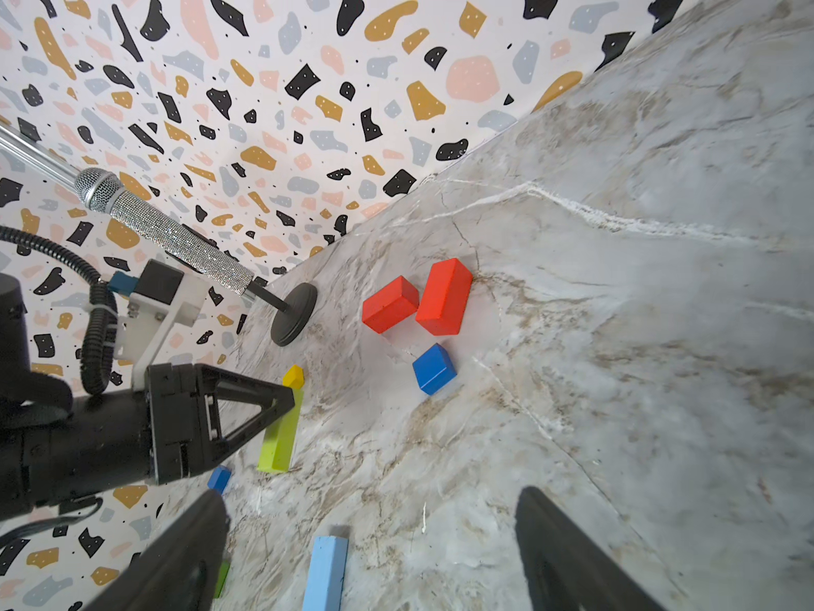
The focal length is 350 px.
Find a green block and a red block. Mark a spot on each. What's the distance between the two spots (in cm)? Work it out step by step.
Green block: at (281, 434), depth ~ 27.0 cm
Red block: at (449, 281), depth ~ 31.1 cm
Difference across the image ~ 18.0 cm
Depth difference = 31.1 - 27.0 = 4.1 cm
Distance = sqrt(difference across the image**2 + depth difference**2) = sqrt(18.0**2 + 4.1**2) = 18.5 cm
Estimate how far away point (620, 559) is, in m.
0.165
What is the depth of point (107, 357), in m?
0.226
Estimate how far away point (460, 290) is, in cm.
31.9
